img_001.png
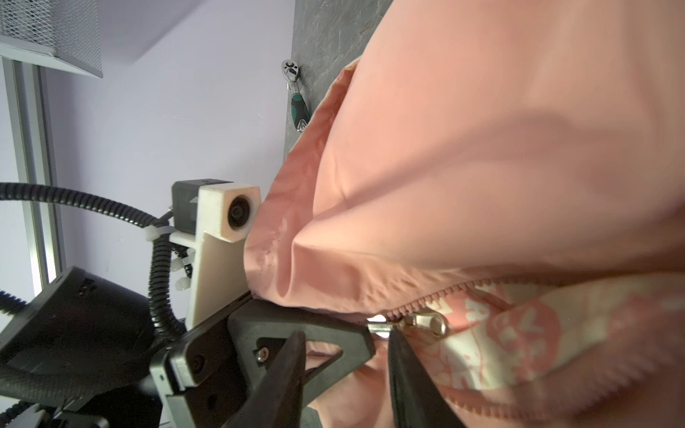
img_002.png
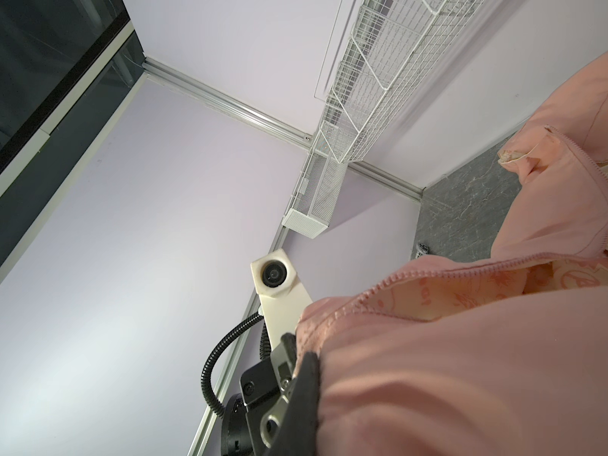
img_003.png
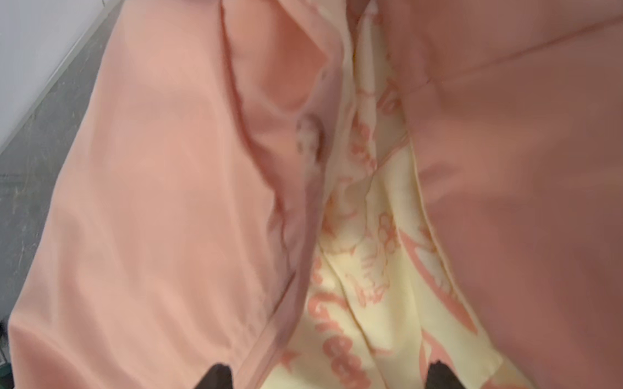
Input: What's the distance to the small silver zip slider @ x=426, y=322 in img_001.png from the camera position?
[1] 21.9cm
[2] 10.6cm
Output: 2
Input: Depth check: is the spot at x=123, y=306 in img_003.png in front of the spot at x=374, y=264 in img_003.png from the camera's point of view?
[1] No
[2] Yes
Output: 1
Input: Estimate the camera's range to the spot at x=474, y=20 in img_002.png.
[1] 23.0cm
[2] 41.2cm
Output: 2
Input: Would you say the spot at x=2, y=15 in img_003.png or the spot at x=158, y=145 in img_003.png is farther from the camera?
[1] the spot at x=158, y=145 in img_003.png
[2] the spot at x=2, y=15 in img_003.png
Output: 2
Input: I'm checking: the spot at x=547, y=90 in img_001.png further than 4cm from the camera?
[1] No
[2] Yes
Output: 2
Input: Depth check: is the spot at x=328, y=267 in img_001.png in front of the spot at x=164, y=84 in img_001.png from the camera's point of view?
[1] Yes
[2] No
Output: 1
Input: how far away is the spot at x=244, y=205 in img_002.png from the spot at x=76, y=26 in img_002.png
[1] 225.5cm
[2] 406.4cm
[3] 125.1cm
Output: 1
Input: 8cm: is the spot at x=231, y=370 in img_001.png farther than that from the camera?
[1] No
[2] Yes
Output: 2
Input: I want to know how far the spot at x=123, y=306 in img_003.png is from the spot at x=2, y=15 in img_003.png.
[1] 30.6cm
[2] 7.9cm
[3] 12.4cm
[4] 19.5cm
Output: 1
